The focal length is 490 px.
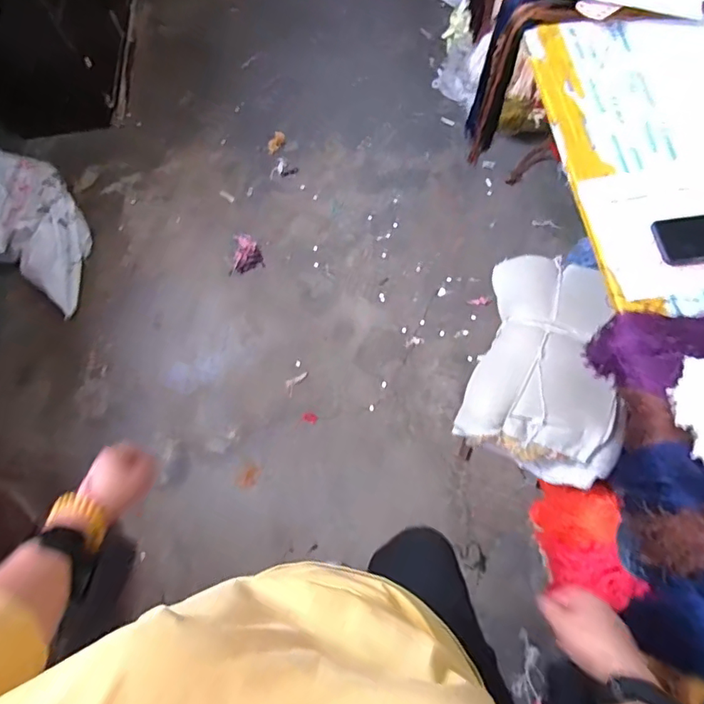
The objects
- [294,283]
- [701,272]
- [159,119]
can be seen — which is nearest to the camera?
[701,272]

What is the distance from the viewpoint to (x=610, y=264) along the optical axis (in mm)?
759

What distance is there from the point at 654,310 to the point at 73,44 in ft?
5.363

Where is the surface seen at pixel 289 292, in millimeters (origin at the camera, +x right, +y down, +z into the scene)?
(-196, -186, 1494)

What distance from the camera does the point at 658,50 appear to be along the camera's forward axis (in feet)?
2.966

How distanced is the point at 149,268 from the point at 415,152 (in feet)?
3.202

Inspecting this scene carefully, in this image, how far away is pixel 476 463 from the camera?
1374 mm

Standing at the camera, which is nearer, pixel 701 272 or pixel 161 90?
pixel 701 272

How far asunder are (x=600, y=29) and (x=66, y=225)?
140.7 cm

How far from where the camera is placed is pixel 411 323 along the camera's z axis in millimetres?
1483

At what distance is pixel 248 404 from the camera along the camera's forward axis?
138.0 centimetres

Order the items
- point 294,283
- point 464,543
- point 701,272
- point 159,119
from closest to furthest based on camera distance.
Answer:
point 701,272 → point 464,543 → point 294,283 → point 159,119

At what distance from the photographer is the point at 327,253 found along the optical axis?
1527 millimetres

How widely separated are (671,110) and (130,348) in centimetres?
141.1

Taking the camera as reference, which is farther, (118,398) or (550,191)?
(550,191)

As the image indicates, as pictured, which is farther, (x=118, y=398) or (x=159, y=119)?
(x=159, y=119)

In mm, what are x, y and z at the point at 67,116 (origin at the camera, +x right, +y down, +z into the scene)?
(-935, -776, 1509)

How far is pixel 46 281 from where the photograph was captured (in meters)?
1.362

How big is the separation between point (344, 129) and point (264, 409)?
1.035 metres

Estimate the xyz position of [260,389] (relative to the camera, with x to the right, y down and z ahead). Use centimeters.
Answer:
(-26.3, 10.2, 139.4)

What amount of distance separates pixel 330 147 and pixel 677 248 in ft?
3.936

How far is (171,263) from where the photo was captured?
4.942ft

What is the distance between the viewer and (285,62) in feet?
5.785
